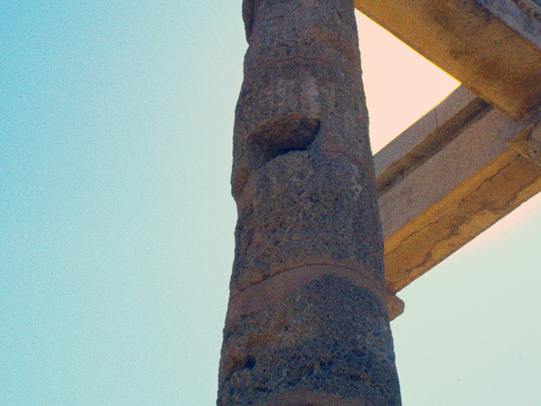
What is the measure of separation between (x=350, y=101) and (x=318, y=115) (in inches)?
15.1

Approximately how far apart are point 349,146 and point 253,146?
25.3 inches

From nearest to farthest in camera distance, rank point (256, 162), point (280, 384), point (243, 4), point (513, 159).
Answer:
point (280, 384) < point (256, 162) < point (243, 4) < point (513, 159)

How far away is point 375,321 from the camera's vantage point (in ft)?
16.7

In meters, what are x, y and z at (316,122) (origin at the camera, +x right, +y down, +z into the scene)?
(0.29, -0.51, 6.00)

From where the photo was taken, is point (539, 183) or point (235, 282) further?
point (539, 183)

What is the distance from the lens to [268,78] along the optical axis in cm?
645

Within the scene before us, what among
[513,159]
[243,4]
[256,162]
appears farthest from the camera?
[513,159]

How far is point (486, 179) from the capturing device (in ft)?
36.7

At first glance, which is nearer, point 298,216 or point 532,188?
point 298,216

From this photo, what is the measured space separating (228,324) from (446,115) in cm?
704

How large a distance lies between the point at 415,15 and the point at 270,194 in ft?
15.1

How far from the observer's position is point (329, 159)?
19.0ft

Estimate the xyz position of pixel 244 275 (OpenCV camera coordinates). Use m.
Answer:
(-0.15, 0.42, 5.50)

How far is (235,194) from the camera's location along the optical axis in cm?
628

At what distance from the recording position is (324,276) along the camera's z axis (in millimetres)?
5139

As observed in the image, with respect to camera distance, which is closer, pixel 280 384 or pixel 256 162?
pixel 280 384

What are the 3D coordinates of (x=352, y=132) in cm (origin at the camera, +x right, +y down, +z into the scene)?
(53, -45, 608)

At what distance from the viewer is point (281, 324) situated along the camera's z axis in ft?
16.5

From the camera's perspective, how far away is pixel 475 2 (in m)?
9.61

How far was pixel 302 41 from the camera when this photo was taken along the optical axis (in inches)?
260

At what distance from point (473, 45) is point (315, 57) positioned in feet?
12.7

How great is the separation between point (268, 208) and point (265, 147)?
0.62 meters
